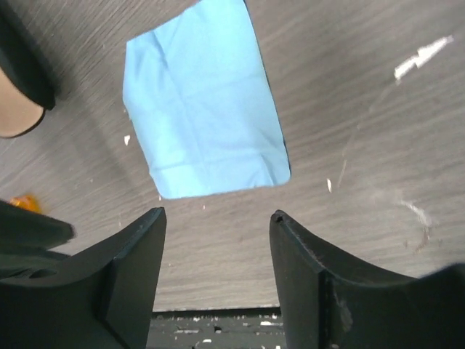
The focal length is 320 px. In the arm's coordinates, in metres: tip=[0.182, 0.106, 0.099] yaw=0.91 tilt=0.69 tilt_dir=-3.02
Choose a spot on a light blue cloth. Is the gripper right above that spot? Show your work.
Light blue cloth: at (198, 97)
Going straight down, the gripper lands at: (282, 159)
Offset right in the image ≈ -0.069 m
Offset up in the image ≈ 0.038 m
Image right, in the arm's axes = (cos(yaw), sin(yaw)) = (cos(0.91), sin(0.91)) = (0.614, 0.790)
Image up, in the arm's axes = (-sin(yaw), cos(yaw)) = (-0.790, 0.614)
Move = offset right × image right + offset up × image up = -0.069 × (0.614, 0.790) + 0.038 × (-0.790, 0.614) = (-0.072, -0.031) m
New position = tip + move = (0.182, 0.106) + (-0.072, -0.031) = (0.110, 0.075) m
Length of the move = √((-0.072)² + (-0.031)²) = 0.078 m
Lined up (within 0.02 m)? 0.078 ≥ 0.02, so no
